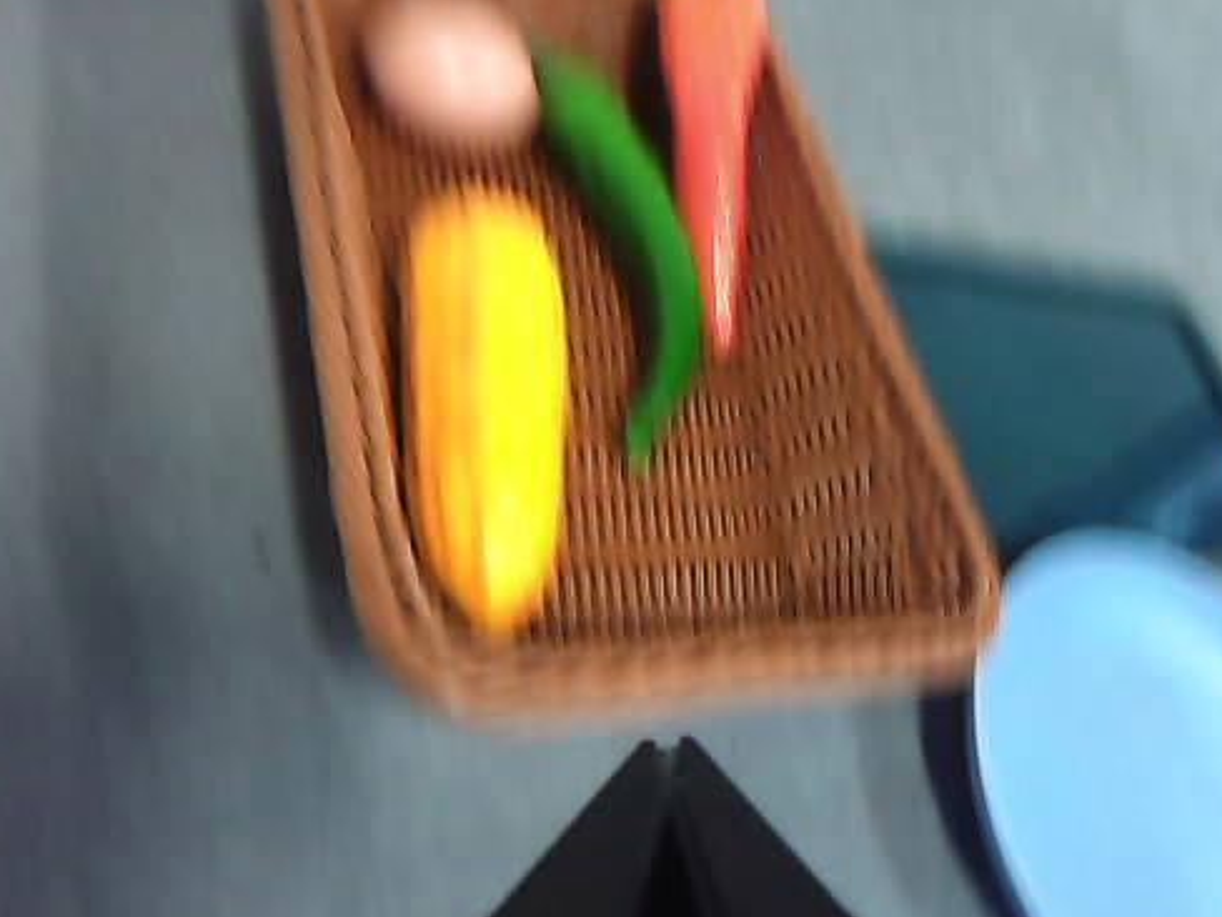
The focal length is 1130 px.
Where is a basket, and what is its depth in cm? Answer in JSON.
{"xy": [827, 610], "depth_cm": 36.3}
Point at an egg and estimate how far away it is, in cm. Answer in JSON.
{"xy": [454, 66], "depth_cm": 38.0}
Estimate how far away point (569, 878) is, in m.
0.090
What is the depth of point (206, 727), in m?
0.285
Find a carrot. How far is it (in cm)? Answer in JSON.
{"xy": [714, 106], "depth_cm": 41.1}
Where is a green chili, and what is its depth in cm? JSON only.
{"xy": [629, 246], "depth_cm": 39.7}
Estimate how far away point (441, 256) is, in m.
0.332
